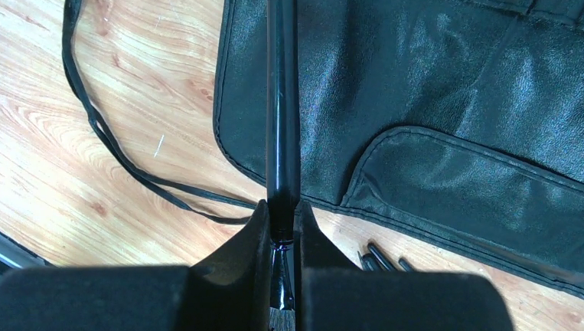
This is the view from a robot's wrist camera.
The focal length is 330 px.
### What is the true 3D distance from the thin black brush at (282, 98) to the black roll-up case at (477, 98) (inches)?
4.3 in

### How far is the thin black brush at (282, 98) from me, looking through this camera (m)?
0.128 m

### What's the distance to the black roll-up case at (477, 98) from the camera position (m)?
0.169 m

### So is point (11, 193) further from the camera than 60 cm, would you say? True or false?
False

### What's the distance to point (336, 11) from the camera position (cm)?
17.4 cm

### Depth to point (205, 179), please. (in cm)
25.2 cm

